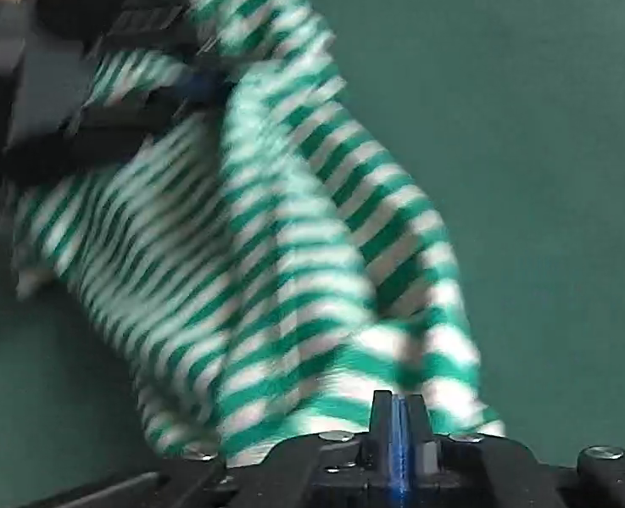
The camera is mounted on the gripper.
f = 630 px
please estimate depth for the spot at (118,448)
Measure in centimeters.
27 cm

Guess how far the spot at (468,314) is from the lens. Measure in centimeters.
22 cm

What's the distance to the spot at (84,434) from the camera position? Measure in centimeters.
28 cm

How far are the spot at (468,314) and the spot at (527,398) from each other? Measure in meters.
0.04 m

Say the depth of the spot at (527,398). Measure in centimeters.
19 cm

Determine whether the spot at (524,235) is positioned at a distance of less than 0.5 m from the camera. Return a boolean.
true

